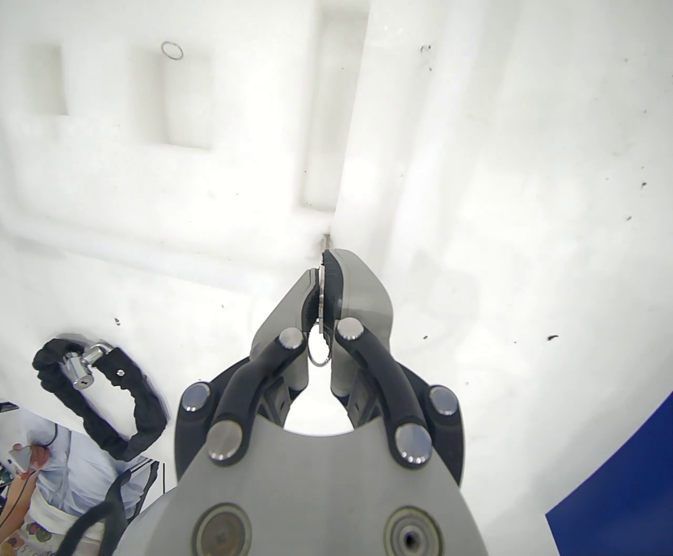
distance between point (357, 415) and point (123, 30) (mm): 227
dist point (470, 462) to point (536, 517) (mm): 186
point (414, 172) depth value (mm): 148
